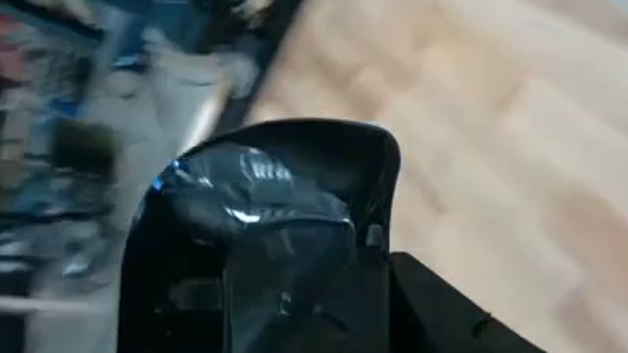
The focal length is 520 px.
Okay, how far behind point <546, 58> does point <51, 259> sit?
around 4170 millimeters

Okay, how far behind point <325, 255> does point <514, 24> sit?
around 305 millimeters

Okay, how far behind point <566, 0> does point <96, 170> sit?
around 4321 millimeters

